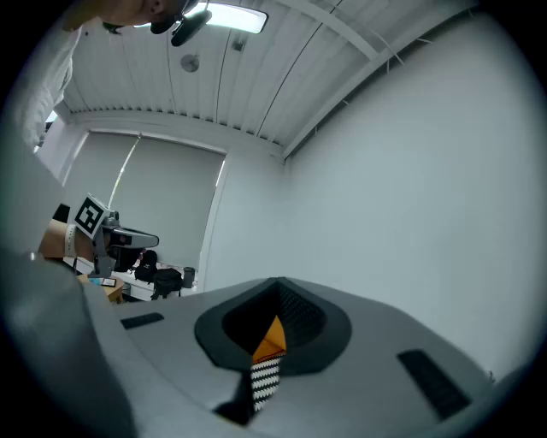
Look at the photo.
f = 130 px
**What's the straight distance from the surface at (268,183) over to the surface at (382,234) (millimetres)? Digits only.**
1862

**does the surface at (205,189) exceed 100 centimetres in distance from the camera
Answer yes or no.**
Yes

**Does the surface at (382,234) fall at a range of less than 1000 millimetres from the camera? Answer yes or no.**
Yes

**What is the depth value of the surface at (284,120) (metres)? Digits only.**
1.790

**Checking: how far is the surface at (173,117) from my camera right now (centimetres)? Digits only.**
168.7

